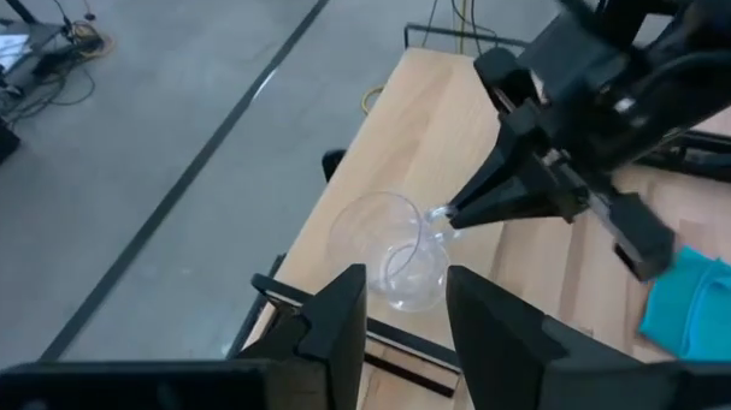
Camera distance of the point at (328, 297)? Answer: 8.3 centimetres
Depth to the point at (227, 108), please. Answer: 213.2 centimetres
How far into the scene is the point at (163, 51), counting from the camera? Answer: 253.1 centimetres
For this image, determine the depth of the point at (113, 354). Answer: 143.7 centimetres
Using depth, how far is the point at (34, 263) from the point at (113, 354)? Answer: 66.2 centimetres
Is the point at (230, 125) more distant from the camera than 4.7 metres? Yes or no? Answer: No
